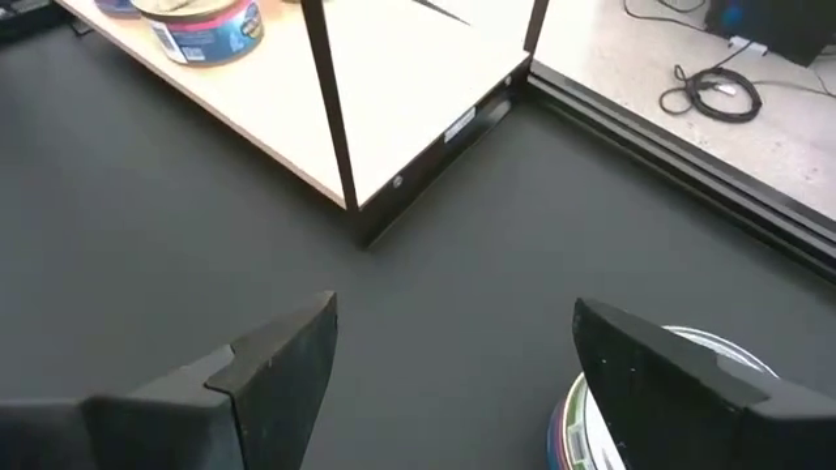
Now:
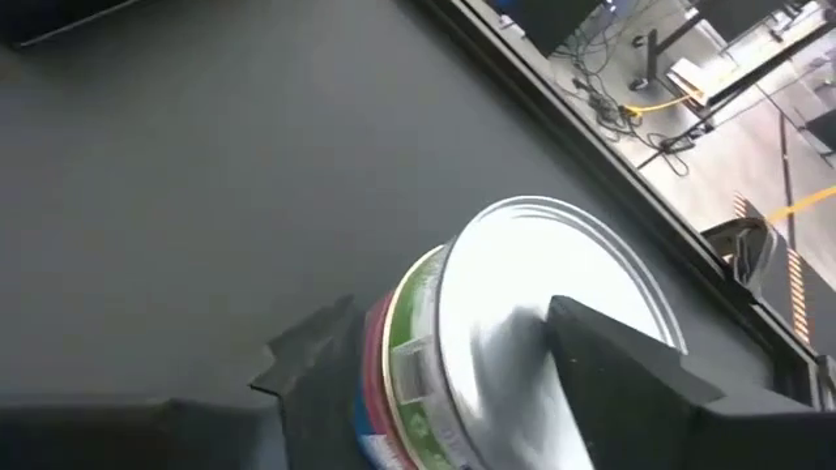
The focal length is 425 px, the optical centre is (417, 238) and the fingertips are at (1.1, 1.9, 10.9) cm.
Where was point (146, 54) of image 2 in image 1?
[427, 234]
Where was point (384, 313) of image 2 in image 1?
[563, 411]
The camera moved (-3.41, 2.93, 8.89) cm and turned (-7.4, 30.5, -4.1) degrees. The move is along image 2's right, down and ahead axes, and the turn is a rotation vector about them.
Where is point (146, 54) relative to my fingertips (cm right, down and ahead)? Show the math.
Match in image 1: (427, 234)
Lens distortion: small
Without the rotation = (427, 234) rotated by (7.4, -30.5, 4.1) degrees = (181, 164)
Parallax in y = 164 − 54 = 110 px
Pixels from centre = 164 − 238 = -74 px
Depth = (focal length × move down − pixels from centre × move ahead) / parallax = (425 × 2.93 − (-74) × 8.89) / 110 = (1245.25 − (-657.86)) / 110 = 1903.11 / 110 = 17.3 cm
Right of the camera = (x − centre x) × depth / focal length = (146 − 417) × 17.3 / 425 = -11.0 cm
Down from the camera = (y − centre y) × depth / focal length = (54 − 238) × 17.3 / 425 = -7.5 cm
From the fingertips = (right, down, depth) − fingertips = (-11.0, -7.5, 17.3) − (1.1, 1.9, 10.9) = (-12.1, -9.4, 6.4) cm
Is that point where the fingertips would close? no
